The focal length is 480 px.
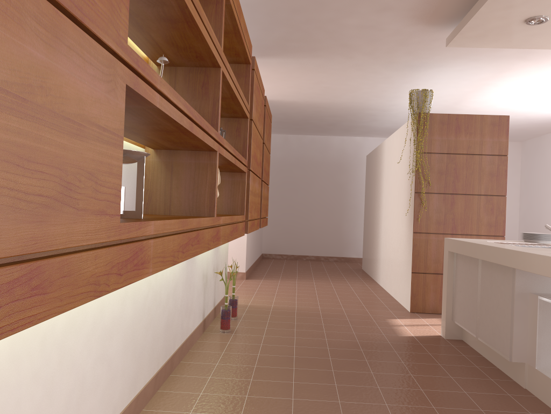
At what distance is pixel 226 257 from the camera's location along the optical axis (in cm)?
476

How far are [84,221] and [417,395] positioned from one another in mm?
2330

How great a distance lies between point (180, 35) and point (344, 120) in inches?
257

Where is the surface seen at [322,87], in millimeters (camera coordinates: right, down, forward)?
(572, -1465, 5867)

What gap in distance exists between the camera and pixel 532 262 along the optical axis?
95.5 inches

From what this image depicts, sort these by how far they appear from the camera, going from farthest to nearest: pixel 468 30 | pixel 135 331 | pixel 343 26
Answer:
pixel 343 26, pixel 468 30, pixel 135 331

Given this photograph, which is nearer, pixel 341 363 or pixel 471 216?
pixel 341 363

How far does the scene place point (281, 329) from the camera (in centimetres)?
390

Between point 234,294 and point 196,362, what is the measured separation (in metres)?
1.23

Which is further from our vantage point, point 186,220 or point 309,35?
point 309,35

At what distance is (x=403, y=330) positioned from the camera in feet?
13.2

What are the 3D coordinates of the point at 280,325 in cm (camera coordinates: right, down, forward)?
(4, 100, 403)

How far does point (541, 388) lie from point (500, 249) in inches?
30.6

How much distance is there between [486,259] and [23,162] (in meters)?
2.97

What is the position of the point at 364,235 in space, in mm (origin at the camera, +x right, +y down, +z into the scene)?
(1547, 500, 8287)

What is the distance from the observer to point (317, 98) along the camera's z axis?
21.1 feet

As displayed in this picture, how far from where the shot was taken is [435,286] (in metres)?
4.76

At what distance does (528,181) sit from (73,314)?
30.4 ft

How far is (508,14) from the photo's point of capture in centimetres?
325

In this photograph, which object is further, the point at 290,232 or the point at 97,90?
the point at 290,232

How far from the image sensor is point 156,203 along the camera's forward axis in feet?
6.38

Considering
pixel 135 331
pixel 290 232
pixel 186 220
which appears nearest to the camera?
pixel 186 220

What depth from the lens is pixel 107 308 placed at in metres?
1.80
